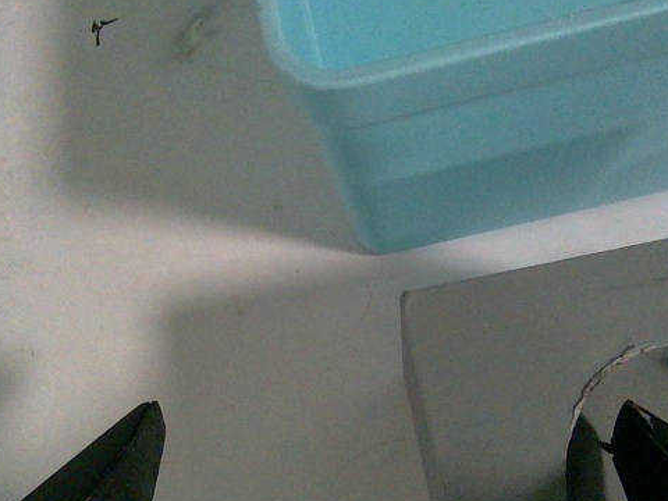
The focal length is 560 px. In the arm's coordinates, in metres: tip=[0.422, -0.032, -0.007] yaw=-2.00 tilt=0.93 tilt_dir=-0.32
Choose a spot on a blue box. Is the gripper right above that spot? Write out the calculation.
Blue box: at (486, 89)
Where the gripper would land: (385, 459)
Gap right in the picture ≈ 0.023 m
Gap up in the picture ≈ 0.058 m
Picture right, in the arm's axes = (cos(yaw), sin(yaw)) = (cos(-2.00), sin(-2.00)) = (-0.416, -0.909)
Picture up, in the arm's axes = (-sin(yaw), cos(yaw)) = (0.909, -0.416)
Move = gap right × picture right + gap up × picture up = 0.023 × (-0.416, -0.909) + 0.058 × (0.909, -0.416) = (0.043, -0.045) m
Target = tip + move = (0.422, -0.032) + (0.043, -0.045) = (0.465, -0.077) m
Length of the move = √(0.043² + (-0.045)²) = 0.062 m
Lined up (within 0.02 m)? 0.062 ≥ 0.02, so no
